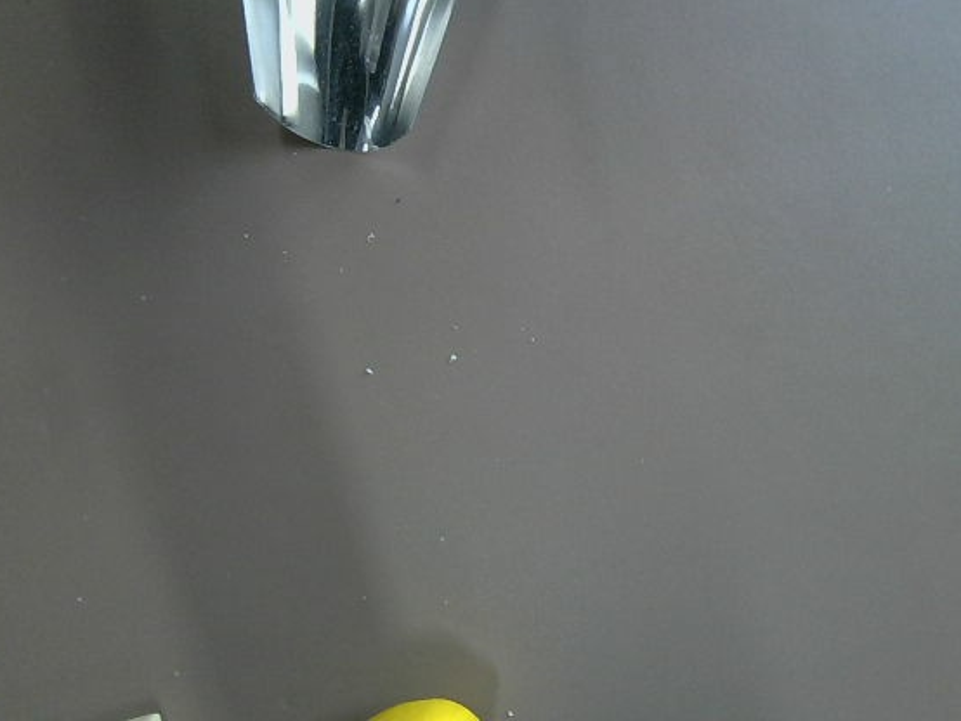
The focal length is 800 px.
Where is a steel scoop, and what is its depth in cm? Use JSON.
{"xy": [351, 11], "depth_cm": 33.7}
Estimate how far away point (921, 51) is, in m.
0.375
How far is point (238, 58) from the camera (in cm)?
35.7
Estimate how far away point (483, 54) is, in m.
0.363
